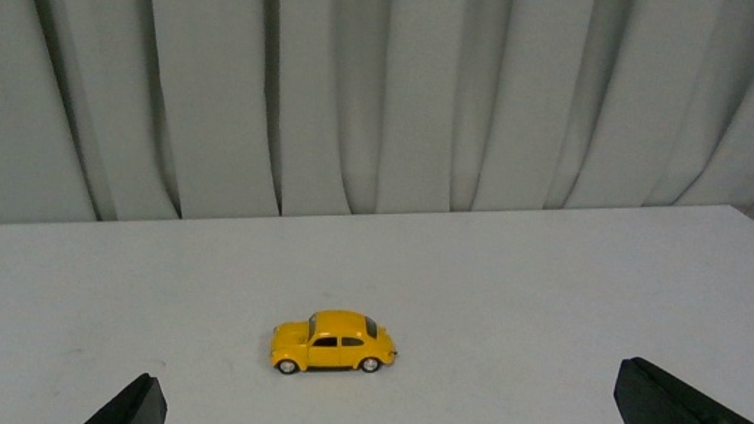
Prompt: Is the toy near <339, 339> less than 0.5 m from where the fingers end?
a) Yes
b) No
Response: a

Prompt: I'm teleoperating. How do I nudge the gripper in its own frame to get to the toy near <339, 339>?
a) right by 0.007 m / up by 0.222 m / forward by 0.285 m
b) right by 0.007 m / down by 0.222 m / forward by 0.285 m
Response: b

